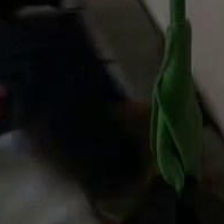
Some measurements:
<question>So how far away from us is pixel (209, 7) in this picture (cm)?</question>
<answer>41.9 cm.</answer>
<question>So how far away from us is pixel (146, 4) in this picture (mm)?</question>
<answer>550 mm.</answer>
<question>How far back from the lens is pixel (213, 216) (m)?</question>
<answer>0.076 m.</answer>
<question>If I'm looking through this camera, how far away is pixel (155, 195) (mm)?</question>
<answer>89 mm.</answer>
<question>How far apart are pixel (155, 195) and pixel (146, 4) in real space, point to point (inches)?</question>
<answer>19.5 in.</answer>
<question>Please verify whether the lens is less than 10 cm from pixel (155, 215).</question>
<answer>Yes.</answer>
